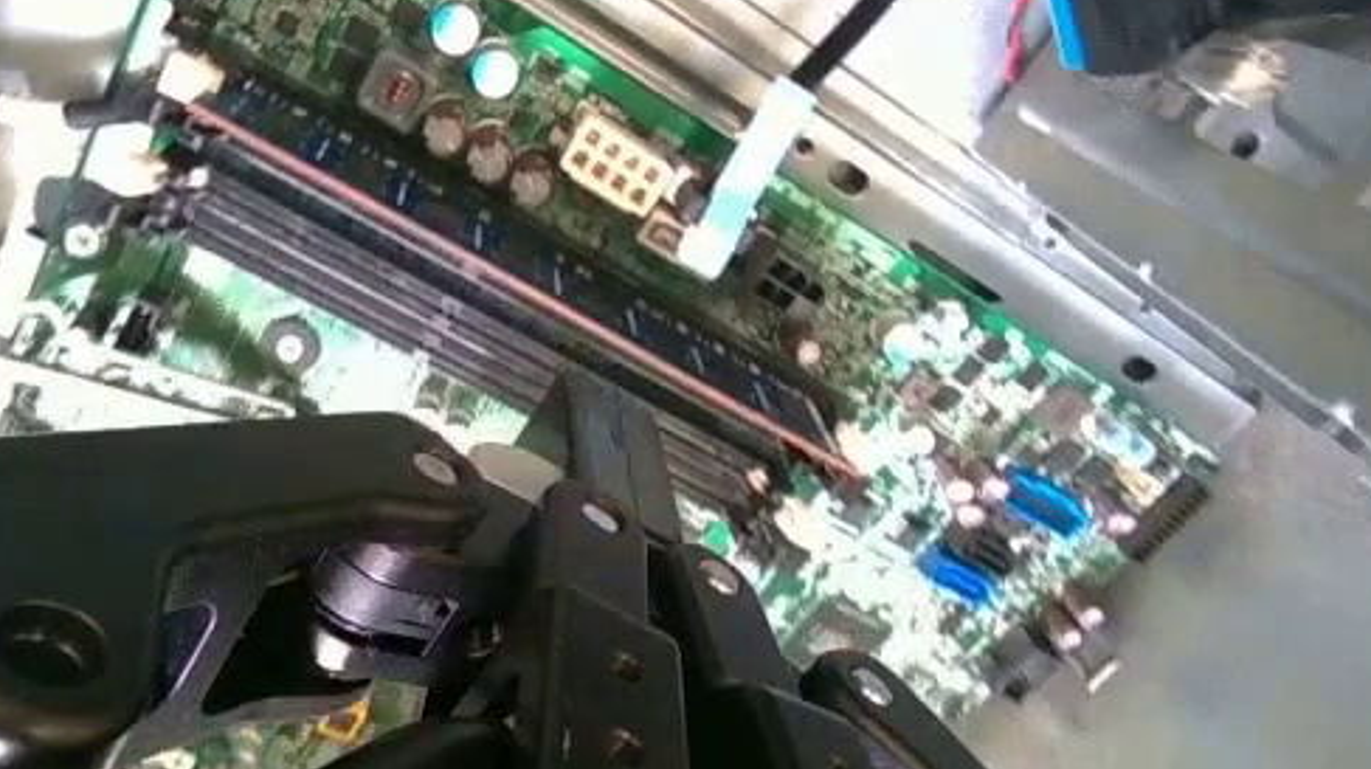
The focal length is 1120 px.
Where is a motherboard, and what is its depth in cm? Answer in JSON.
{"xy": [389, 195], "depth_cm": 18.7}
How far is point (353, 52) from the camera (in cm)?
19.8
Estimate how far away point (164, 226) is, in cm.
20.6
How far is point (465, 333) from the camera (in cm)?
22.2
